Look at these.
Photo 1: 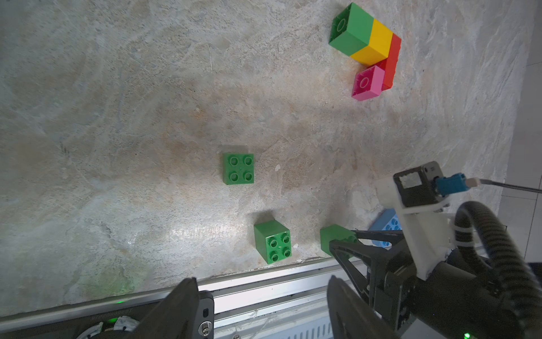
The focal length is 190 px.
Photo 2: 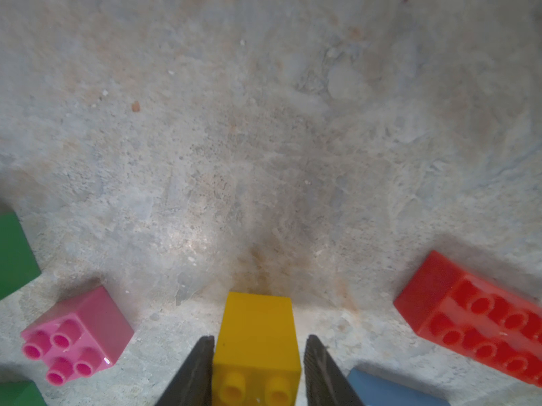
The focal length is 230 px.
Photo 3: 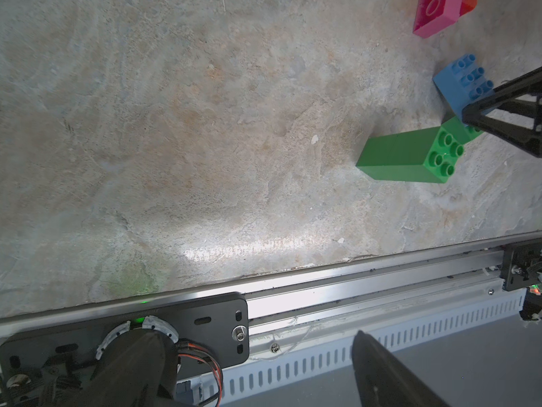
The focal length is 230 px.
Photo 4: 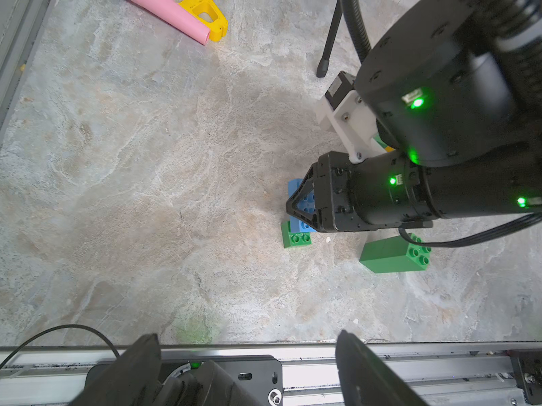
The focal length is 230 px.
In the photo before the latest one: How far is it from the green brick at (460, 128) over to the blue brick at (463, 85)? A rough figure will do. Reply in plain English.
Straight-line distance, the green brick at (460, 128) to the blue brick at (463, 85): 4 centimetres.
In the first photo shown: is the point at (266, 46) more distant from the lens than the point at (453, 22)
No
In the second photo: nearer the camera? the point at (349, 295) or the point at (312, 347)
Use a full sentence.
Of the point at (349, 295) and the point at (312, 347), the one in front from the camera's view is the point at (312, 347).
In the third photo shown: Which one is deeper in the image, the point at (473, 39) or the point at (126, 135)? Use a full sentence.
Of the two, the point at (126, 135) and the point at (473, 39), the farther is the point at (473, 39).
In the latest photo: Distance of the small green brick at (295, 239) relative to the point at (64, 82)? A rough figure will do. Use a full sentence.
A straight line from the point at (64, 82) to the small green brick at (295, 239) would be 34 centimetres long.
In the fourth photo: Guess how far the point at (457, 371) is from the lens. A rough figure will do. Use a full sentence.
The point at (457, 371) has a depth from the camera of 35 centimetres.
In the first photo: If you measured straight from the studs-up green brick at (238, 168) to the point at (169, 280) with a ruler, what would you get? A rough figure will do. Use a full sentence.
The segment joining the studs-up green brick at (238, 168) and the point at (169, 280) has a length of 14 centimetres.
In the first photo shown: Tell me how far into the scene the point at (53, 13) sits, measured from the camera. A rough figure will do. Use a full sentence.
The point at (53, 13) has a depth from the camera of 15 centimetres.
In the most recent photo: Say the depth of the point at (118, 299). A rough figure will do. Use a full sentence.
Relative to the camera, the point at (118, 299) sits at a depth of 22 centimetres.
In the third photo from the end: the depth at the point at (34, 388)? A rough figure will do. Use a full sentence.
The range from the camera to the point at (34, 388) is 13 centimetres.
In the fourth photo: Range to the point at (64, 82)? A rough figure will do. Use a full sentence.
The estimated depth of the point at (64, 82) from the camera is 26 centimetres.
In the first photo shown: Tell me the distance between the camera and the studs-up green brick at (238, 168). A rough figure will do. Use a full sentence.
The studs-up green brick at (238, 168) sits 21 centimetres from the camera.
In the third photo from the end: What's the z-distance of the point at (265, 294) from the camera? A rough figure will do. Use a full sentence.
The picture puts the point at (265, 294) at a depth of 11 centimetres.
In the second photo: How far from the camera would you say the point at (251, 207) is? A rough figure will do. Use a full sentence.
The depth at the point at (251, 207) is 10 centimetres.
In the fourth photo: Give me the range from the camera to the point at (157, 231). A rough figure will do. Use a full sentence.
Along the camera's viewing axis, the point at (157, 231) is 25 centimetres out.
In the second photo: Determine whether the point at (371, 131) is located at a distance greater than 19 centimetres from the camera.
No
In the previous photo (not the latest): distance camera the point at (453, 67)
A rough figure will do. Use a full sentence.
The depth at the point at (453, 67) is 26 centimetres.
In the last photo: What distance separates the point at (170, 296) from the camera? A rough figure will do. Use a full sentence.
The point at (170, 296) appears at a camera distance of 24 centimetres.
